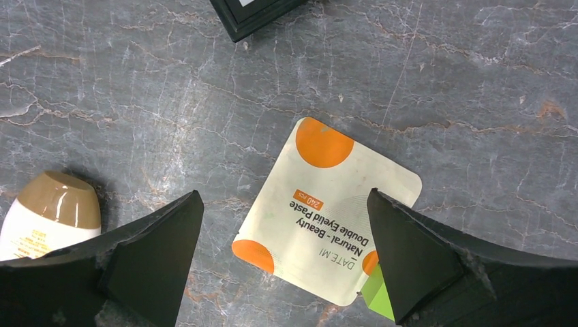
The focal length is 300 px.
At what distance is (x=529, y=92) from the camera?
0.198m

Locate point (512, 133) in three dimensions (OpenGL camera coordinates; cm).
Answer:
(15.6, 2.1, -20.2)

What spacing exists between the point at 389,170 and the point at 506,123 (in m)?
0.086

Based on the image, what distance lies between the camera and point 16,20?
0.644 ft

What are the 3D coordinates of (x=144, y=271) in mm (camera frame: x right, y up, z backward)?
(-43, -32, -89)

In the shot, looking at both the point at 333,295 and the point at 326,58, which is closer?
the point at 326,58

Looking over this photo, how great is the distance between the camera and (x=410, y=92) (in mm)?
199

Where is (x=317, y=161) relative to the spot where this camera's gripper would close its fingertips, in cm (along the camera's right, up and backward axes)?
(2.2, 1.9, -5.5)

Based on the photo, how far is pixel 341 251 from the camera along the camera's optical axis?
21.1 centimetres

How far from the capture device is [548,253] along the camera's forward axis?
213 millimetres

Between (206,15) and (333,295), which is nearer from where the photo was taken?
(206,15)

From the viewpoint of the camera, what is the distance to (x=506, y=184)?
207mm

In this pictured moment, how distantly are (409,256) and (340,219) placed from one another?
0.357 ft

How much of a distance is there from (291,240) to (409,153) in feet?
0.339

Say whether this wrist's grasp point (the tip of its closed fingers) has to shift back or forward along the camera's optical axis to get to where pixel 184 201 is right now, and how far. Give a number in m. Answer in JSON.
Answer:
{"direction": "back", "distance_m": 0.026}

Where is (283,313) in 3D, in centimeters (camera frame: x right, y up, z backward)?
(-0.3, -11.3, -22.2)

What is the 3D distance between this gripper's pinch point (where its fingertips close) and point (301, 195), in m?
0.059

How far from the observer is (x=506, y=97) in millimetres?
198

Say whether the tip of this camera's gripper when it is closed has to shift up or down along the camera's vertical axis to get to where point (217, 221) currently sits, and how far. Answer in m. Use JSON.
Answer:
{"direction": "down", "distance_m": 0.025}

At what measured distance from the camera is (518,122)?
0.658ft

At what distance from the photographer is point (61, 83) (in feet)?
0.661

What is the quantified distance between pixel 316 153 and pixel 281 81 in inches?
2.15

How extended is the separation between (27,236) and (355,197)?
21.9 centimetres

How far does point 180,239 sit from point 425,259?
8.9cm
